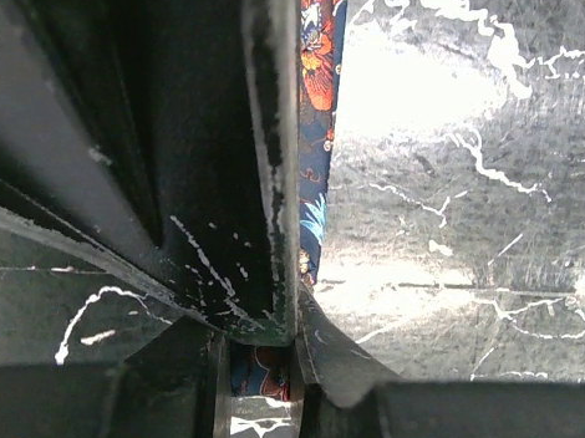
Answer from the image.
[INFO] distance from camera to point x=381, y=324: 16.3 cm
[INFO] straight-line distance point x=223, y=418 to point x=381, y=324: 7.9 cm
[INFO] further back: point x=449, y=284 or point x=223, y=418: point x=449, y=284
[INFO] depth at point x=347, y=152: 14.9 cm
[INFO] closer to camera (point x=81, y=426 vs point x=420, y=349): point x=81, y=426
